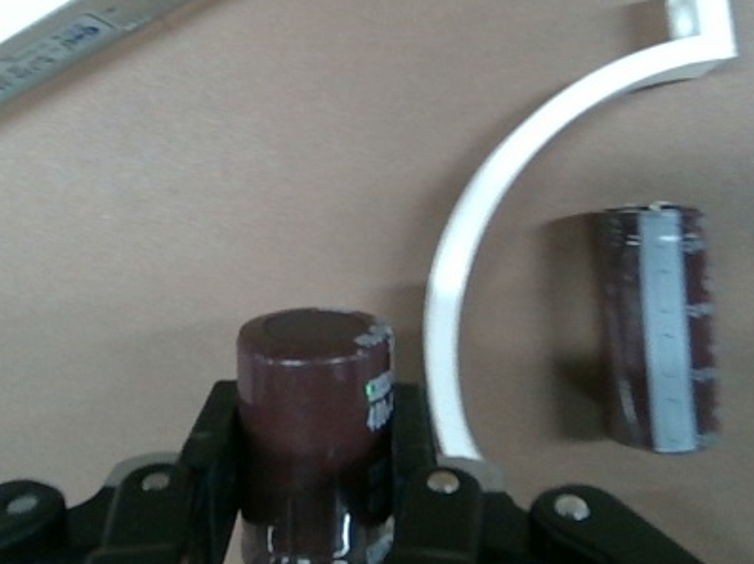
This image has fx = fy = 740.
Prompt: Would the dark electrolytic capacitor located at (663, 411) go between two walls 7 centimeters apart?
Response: yep

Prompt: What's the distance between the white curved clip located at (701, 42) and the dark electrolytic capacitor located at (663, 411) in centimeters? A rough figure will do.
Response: approximately 9 centimeters

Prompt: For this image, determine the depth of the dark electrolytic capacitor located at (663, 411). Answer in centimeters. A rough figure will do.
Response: approximately 18 centimeters

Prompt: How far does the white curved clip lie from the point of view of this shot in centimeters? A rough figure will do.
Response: approximately 19 centimeters

